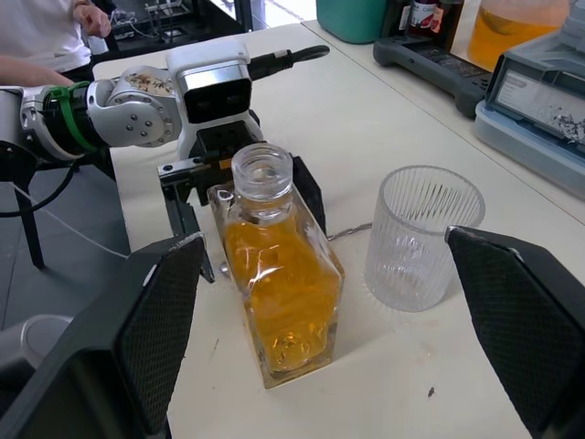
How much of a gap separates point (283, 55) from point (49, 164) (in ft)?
0.808

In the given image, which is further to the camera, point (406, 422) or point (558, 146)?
point (558, 146)

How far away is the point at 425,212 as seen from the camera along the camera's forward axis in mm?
272

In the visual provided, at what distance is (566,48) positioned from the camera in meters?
0.377

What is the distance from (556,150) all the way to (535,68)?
3.38 inches

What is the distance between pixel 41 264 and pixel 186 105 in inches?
52.34

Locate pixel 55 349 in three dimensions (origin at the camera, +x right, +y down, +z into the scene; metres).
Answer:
(-0.039, 0.022, 0.058)

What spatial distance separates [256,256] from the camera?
174 millimetres

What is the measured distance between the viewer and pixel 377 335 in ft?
0.874

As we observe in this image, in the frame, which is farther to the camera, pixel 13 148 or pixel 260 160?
pixel 13 148

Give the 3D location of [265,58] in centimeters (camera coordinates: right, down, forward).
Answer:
(-1.9, -11.0, 25.1)

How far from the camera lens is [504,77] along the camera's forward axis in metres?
0.389

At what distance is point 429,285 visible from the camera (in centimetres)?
25.3

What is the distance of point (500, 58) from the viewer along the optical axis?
1.269 feet

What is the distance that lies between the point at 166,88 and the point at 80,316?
0.901 ft

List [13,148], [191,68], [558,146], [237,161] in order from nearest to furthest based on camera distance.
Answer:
[237,161] → [191,68] → [13,148] → [558,146]

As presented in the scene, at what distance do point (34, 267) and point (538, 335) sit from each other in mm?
1522

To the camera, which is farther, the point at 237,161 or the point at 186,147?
the point at 186,147

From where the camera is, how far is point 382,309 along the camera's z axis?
28.2cm

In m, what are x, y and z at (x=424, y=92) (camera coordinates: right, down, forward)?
(0.193, -0.178, 0.518)

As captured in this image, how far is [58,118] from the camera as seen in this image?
293mm

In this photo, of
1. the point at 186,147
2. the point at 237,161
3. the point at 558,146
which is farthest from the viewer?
the point at 558,146

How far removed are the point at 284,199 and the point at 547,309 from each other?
0.406ft
